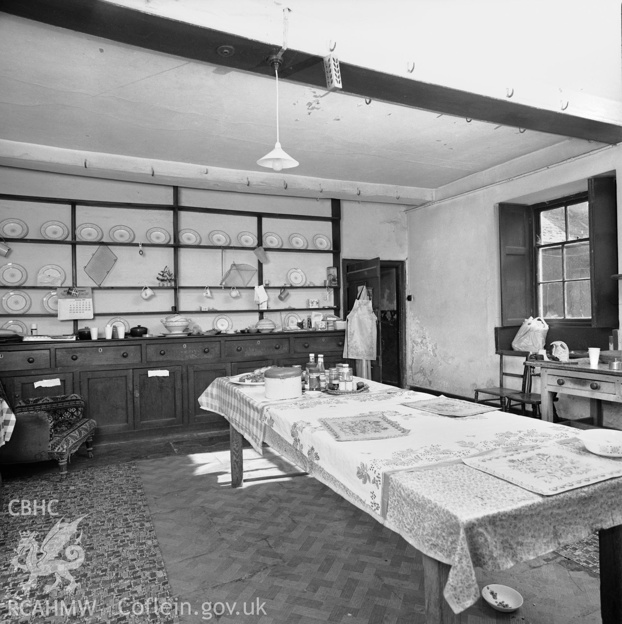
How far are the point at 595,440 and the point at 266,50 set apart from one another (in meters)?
2.70

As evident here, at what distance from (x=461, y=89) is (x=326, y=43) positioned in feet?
3.68

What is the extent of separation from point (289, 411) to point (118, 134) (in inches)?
146

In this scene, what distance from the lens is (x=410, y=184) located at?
6.67 metres

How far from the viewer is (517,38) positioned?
3143 millimetres

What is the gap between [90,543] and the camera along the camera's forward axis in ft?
8.87

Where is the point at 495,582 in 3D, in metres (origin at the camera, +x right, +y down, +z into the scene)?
(0.90, 1.32, 2.24)

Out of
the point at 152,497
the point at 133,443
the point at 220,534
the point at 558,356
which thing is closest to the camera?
the point at 220,534

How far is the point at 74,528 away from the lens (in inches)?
114

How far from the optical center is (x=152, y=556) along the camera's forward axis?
257 centimetres

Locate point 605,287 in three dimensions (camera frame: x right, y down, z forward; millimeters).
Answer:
(2845, -236, 4434)

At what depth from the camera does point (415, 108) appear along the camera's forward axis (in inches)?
158

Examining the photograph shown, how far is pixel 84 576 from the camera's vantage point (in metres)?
2.36

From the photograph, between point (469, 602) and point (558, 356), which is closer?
point (469, 602)

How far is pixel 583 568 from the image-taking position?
2.38 meters

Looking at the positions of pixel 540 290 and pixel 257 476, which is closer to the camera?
pixel 257 476

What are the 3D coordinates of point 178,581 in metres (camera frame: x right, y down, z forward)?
(-0.67, 1.36, 2.32)

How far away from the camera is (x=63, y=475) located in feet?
12.8

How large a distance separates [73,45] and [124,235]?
288 centimetres

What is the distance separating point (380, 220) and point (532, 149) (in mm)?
2533

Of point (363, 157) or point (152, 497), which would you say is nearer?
point (152, 497)

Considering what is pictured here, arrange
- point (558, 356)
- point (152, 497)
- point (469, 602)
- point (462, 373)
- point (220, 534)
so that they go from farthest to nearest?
point (462, 373)
point (558, 356)
point (152, 497)
point (220, 534)
point (469, 602)

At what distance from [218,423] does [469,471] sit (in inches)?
175
